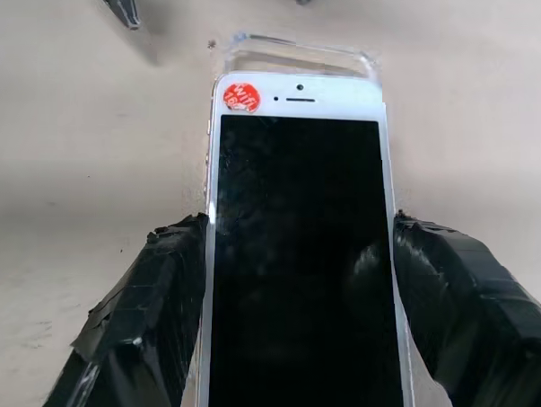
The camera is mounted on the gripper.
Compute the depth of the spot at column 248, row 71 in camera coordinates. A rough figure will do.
roughly 12 centimetres
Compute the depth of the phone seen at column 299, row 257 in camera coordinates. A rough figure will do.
roughly 10 centimetres
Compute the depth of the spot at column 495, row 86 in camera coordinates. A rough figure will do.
roughly 14 centimetres
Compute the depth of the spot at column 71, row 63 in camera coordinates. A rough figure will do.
roughly 11 centimetres
